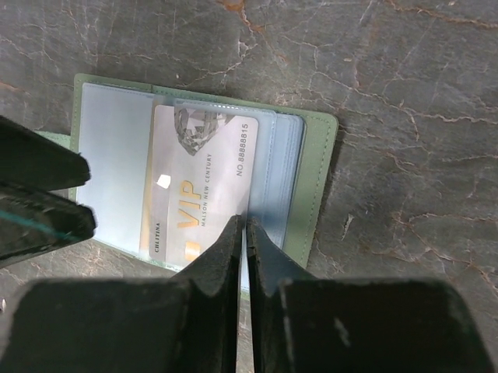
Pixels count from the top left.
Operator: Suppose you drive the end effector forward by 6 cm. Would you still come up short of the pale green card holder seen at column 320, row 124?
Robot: No.
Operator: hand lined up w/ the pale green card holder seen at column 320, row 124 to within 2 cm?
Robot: No.
